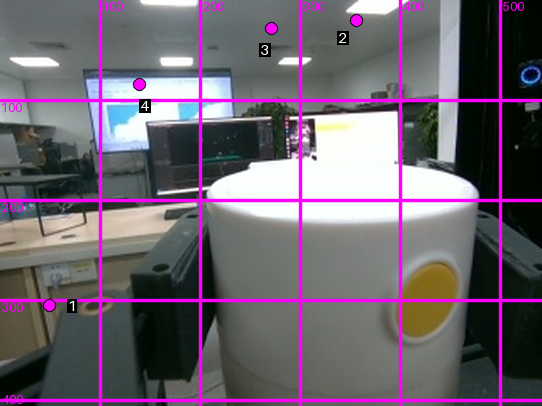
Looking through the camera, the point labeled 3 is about 4.34 metres away.
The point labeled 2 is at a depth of 4.22 metres.
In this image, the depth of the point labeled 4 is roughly 3.77 metres.
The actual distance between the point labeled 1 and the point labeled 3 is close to 3.94 metres.
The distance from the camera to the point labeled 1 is 1.31 metres.
